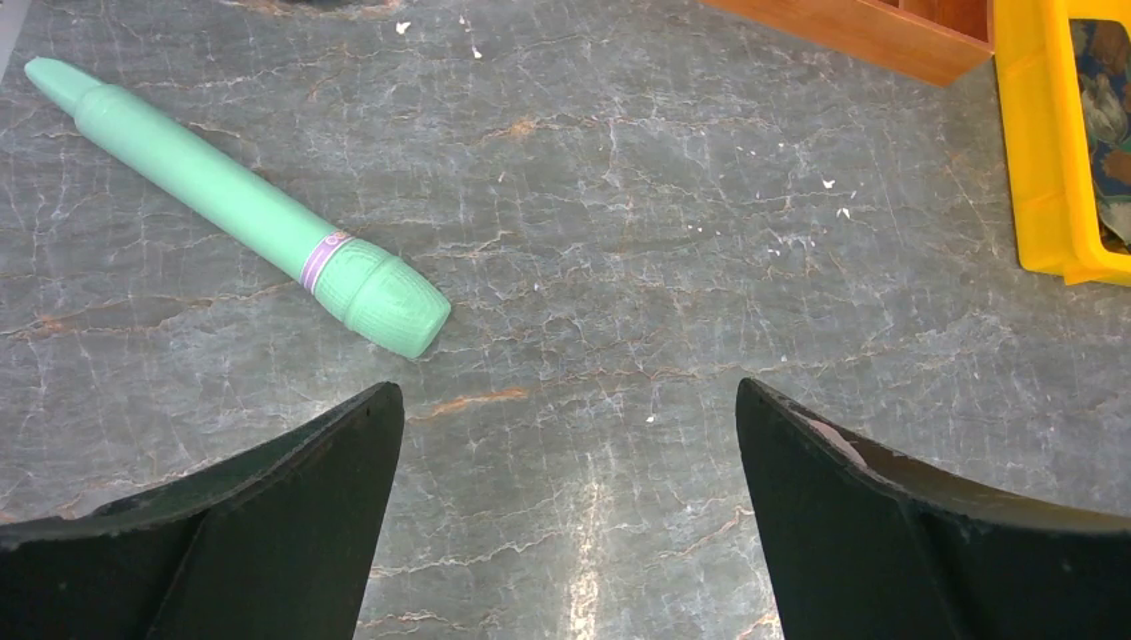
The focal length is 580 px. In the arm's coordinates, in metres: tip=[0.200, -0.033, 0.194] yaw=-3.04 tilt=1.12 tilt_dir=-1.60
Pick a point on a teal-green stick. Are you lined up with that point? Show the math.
Teal-green stick: pixel (363, 283)
Going straight down, the gripper lands at: (484, 425)
Offset right in the image ~ -0.066 m
Offset up in the image ~ 0.066 m
Image right, in the arm's axes = (cos(yaw), sin(yaw)) = (cos(-3.04), sin(-3.04)) = (-0.995, -0.101)
Image up, in the arm's axes = (-sin(yaw), cos(yaw)) = (0.101, -0.995)
Move = offset right * image right + offset up * image up = -0.066 * (-0.995, -0.101) + 0.066 * (0.101, -0.995) = (0.072, -0.059) m
Goal = tip + move = (0.200, -0.033) + (0.072, -0.059) = (0.272, -0.092) m
Distance to move = sqrt(0.072**2 + (-0.059)**2) = 0.093 m
Lined up (within 0.02 m)? 0.093 >= 0.02, so no
